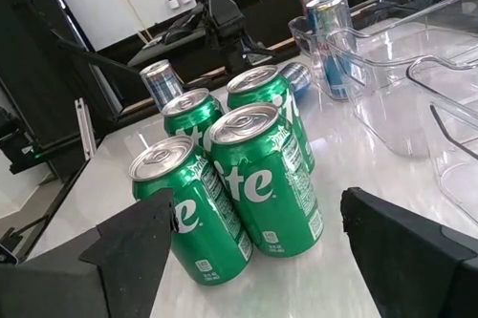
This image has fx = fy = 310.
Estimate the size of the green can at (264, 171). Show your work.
Actual size ≈ 12.8 cm
Edges: (235, 109), (303, 251)
Size in pixels = sqrt((303 - 235)^2 + (251 - 109)^2) = 157 px
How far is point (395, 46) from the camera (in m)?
0.441
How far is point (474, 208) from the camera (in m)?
0.240
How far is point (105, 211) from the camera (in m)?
0.460
